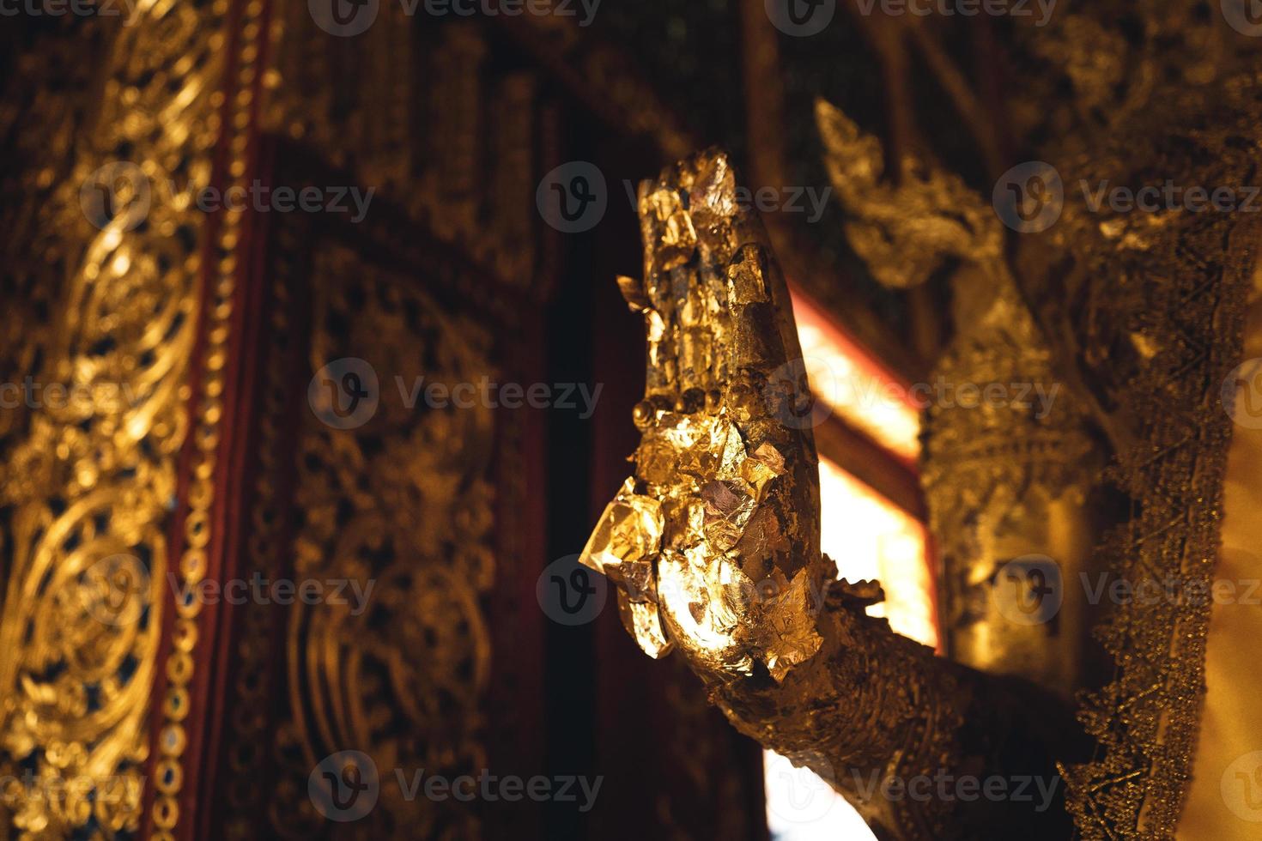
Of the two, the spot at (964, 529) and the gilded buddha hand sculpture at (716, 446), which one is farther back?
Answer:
spot at (964, 529)
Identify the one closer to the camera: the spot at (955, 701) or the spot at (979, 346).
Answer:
spot at (955, 701)
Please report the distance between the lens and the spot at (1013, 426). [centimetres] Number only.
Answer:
82.0
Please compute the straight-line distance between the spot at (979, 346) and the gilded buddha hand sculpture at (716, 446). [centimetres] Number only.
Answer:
32.7
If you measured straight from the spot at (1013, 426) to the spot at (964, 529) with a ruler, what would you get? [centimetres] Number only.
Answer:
6.0
